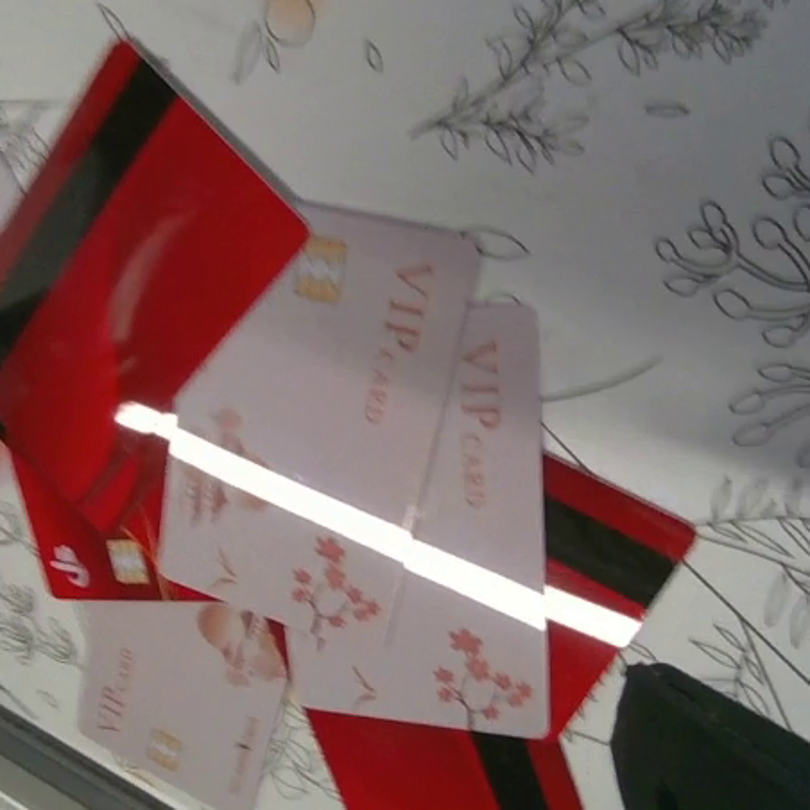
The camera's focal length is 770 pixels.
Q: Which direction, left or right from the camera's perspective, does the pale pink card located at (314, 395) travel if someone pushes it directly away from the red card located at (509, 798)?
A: Left.
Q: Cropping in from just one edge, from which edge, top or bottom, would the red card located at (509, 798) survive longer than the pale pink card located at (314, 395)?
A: Top.
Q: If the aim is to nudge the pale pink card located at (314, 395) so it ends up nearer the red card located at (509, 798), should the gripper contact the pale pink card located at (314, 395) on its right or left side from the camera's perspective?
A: Left.
